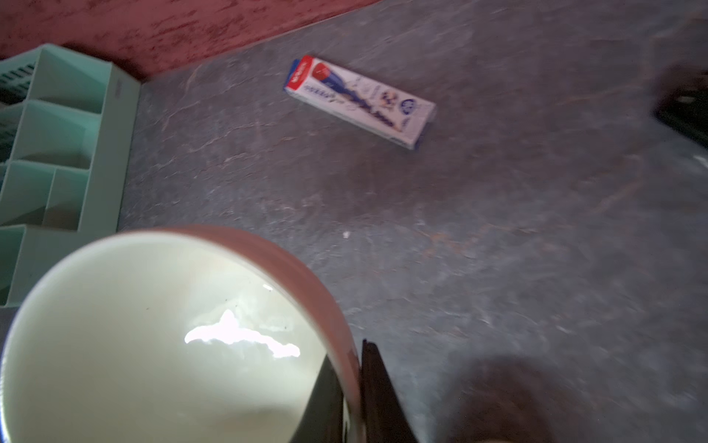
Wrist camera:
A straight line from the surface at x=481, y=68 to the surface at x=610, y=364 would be 281 millimeters long.
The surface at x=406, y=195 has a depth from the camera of 268 millimeters.
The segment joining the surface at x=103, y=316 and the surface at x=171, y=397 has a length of 46 millimeters.
